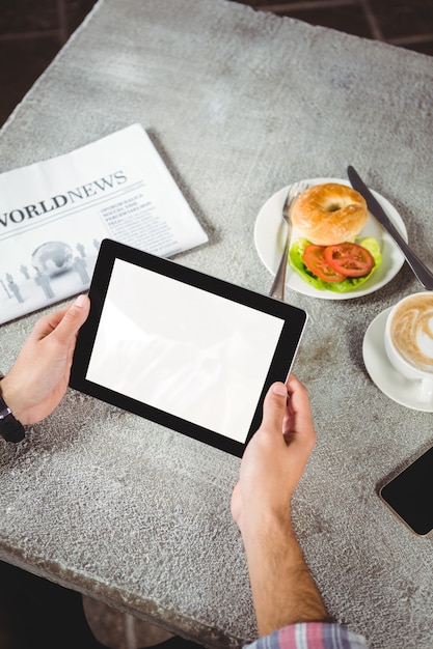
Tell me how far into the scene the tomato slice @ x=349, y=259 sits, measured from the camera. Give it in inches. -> About 45.5 in.
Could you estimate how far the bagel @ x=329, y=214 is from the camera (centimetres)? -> About 116.6 cm.
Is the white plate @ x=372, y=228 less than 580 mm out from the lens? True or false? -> False.
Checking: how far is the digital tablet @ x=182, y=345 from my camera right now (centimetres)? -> About 103.8 cm.
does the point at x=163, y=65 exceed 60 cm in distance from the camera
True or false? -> True.
